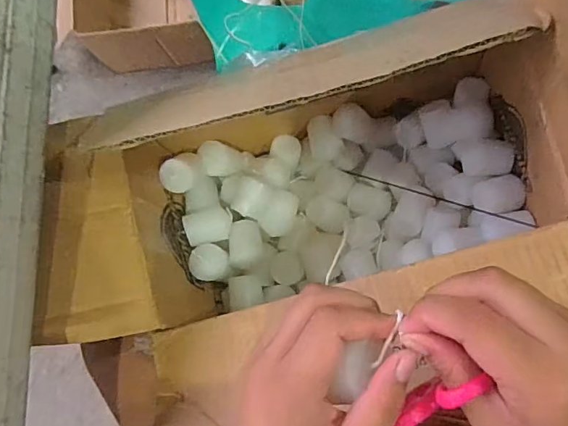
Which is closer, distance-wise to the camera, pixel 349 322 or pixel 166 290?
pixel 349 322

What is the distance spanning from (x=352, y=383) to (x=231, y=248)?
314 mm

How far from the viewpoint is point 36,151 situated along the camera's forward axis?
1.121 feet

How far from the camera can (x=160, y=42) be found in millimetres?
1065

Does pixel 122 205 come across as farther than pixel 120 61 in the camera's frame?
No

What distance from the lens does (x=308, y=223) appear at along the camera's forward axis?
53.7cm

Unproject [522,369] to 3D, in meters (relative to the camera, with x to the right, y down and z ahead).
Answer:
(0.097, 0.064, 0.176)

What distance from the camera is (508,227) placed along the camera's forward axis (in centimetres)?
41.9

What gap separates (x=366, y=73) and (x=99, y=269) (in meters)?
0.259

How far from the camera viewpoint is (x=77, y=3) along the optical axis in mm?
1094

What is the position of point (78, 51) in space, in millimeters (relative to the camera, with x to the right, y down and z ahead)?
(-462, -367, 1188)

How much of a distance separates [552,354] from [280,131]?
0.427 m

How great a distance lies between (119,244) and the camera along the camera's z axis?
16.01 inches

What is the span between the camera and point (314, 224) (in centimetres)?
53.8

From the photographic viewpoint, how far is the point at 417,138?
52.9 cm

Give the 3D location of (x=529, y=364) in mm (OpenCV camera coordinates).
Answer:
(99, 61, 174)

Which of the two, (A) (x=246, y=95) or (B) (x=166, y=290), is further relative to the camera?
(B) (x=166, y=290)

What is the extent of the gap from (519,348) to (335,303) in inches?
3.30

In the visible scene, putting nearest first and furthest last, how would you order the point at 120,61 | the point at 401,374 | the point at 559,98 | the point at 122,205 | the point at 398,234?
the point at 401,374, the point at 559,98, the point at 122,205, the point at 398,234, the point at 120,61

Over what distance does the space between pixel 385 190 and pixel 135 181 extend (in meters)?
0.268

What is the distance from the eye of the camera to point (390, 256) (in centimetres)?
49.8

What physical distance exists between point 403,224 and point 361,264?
6.4 cm

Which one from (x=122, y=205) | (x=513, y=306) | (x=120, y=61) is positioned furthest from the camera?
(x=120, y=61)
